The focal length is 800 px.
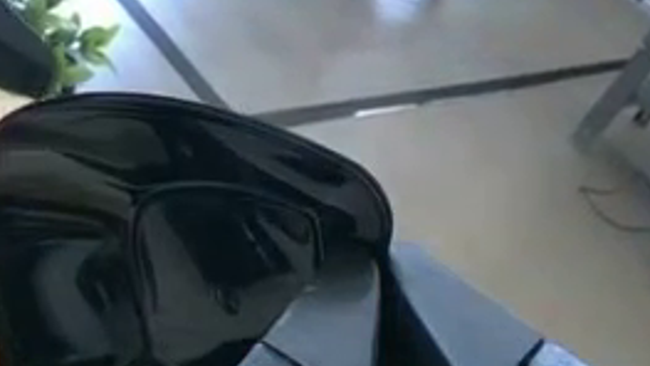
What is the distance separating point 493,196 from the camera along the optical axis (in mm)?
2604

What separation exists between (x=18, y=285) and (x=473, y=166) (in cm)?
260.6

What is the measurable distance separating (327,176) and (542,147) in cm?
299.0

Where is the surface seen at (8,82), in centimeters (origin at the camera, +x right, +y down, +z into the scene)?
(-5.4, -1.7, 13.6)

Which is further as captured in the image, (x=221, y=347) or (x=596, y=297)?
(x=596, y=297)

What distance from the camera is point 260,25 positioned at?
2798 millimetres

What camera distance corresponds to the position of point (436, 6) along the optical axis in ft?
11.735

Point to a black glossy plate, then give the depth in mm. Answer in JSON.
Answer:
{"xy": [161, 263], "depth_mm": 129}

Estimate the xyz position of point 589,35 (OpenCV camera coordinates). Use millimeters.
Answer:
(1350, -755, 4091)

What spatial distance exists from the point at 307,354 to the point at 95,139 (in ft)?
0.220

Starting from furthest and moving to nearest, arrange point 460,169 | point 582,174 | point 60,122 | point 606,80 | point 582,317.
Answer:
point 606,80 → point 582,174 → point 460,169 → point 582,317 → point 60,122

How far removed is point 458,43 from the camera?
336.6 cm

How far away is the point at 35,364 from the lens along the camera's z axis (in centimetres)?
14.0

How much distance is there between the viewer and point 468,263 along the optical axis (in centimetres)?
228.8

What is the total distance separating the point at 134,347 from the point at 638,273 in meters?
2.715

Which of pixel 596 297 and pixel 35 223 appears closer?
pixel 35 223

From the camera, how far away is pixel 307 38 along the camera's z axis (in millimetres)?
2881

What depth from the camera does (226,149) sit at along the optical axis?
120 millimetres
